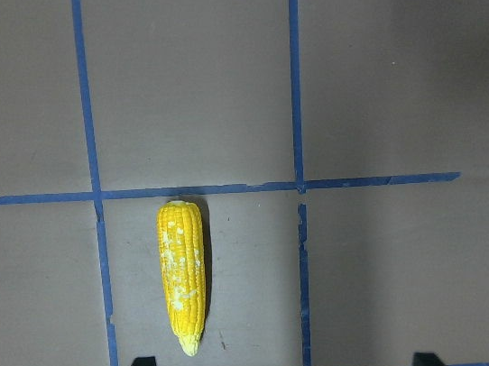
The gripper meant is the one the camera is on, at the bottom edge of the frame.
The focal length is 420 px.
What's the sideways correction so the jaws line up with the corn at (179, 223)? A rough figure will do.

88 mm left

The corn relative to the end effector axis, up/down, as seen from the wrist camera? A rough figure will do.

17 mm up

Moving forward 100 mm along where it's aimed, does the hand stay short of the corn?

Yes

